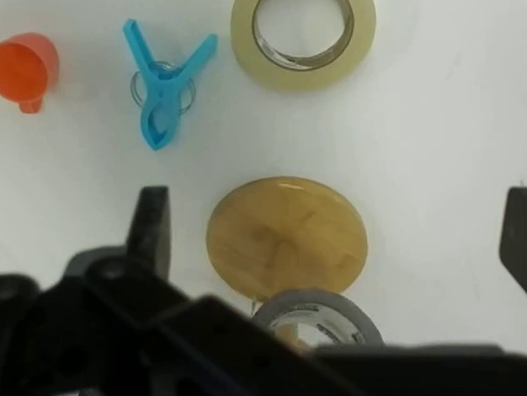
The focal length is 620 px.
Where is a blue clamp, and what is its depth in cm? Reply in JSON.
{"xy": [167, 78], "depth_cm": 53.8}
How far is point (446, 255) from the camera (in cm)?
62.2
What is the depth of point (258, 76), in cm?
53.3
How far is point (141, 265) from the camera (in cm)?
11.7
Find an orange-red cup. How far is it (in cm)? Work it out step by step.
Position in the image: (22, 57)
Edges: (4, 98), (39, 33)
Apparent span = sqrt((39 - 4)^2 + (98 - 33)^2) = 74 px
Actual span ≈ 6.5 cm
Distance = focal length * actual span / apparent span = 620 * 6.5 / 74 = 54.5 cm
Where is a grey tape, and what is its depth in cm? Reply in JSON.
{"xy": [317, 308], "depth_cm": 44.0}
